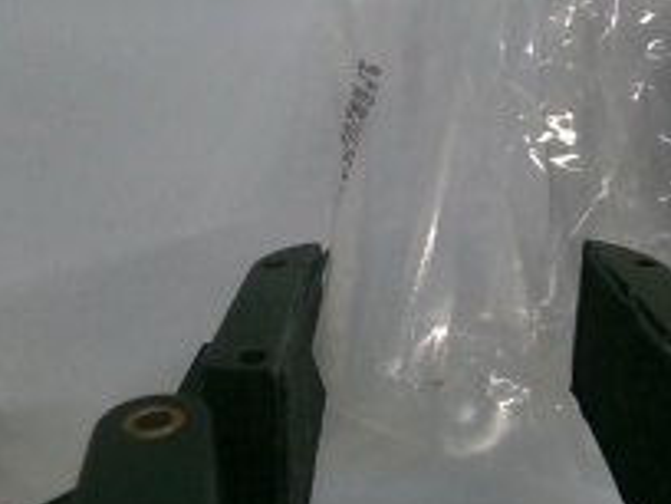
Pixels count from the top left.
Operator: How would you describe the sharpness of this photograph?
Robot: The photograph is somewhat blurry and lacks fine detail.
Operator: Report the point-to-point distance between the point at 87,84 and the bag located at 472,192. In centimetres, please. Number only.
Robot: 7.3
Operator: How far is the point at 202,495 from where the picture was taken, in centimetres? Number only.
Robot: 5.6
Operator: From where this photo was taken, how far away is the point at 603,317, in centimetres? Number only.
Robot: 8.6
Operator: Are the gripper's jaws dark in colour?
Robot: Yes, the gripper's jaws are dark in colour.
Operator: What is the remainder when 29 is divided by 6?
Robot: The remainder is 5.
Operator: How far does the bag located at 472,192 lie from the point of view of this shot, in centimetres? Number only.
Robot: 12.9
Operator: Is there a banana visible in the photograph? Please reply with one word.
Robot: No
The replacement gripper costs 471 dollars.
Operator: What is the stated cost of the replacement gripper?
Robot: 471 dollars
